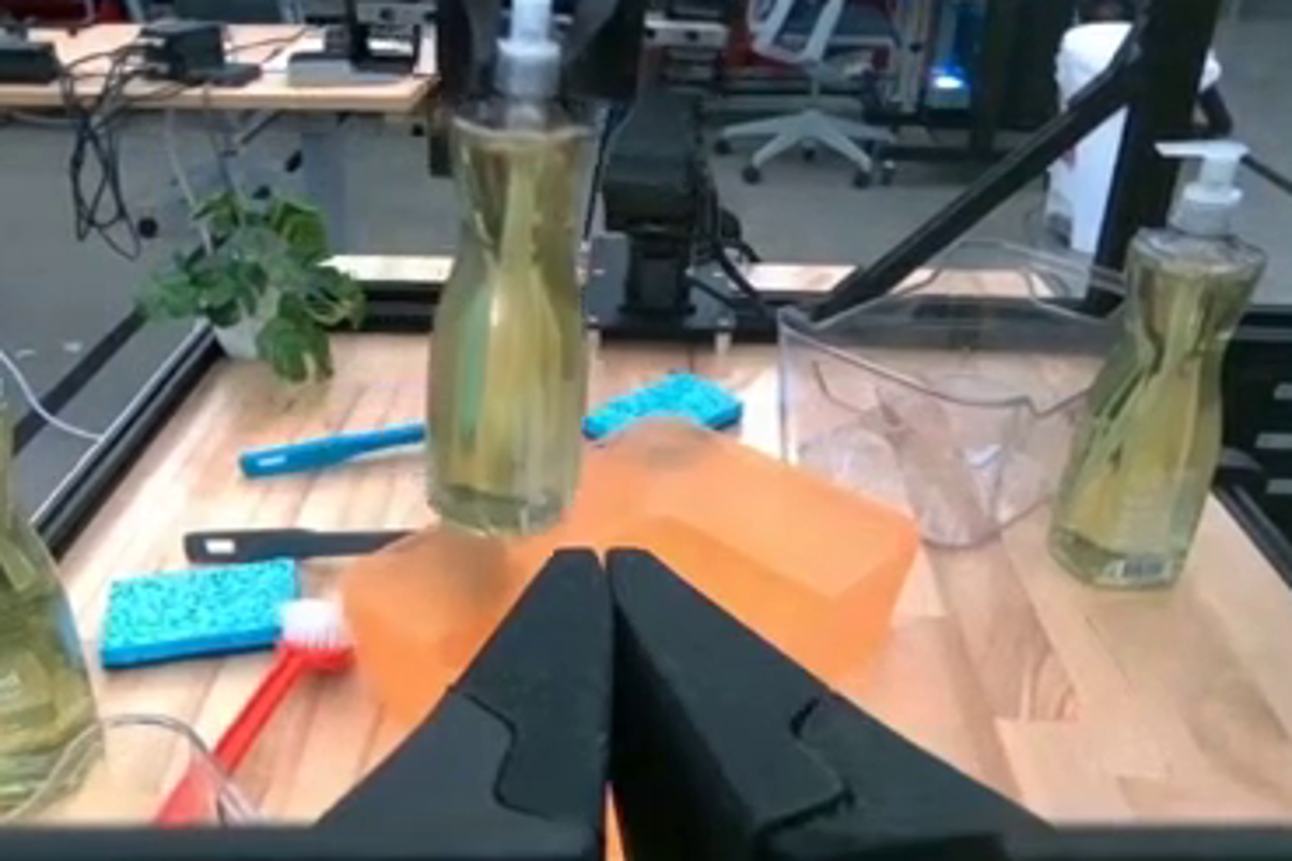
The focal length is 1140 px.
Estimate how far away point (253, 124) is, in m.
2.263
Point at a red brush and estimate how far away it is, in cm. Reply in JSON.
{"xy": [313, 635], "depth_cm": 57.5}
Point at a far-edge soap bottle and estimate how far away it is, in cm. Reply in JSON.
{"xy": [509, 355], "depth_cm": 48.7}
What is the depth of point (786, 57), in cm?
412.8
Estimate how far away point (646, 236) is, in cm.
92.9
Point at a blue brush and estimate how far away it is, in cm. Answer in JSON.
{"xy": [313, 453], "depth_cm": 77.0}
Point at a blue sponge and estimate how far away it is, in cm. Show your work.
Position in the image: (204, 610)
Opposite edges: (101, 625), (289, 601)
Size in pixels = √((289 - 101)² + (625 - 601)²) = 190 px
Physical size ≈ 10.1 cm
Distance from the camera = focal length · physical size / size in pixels = 1140 · 10.1 / 190 = 60.6 cm
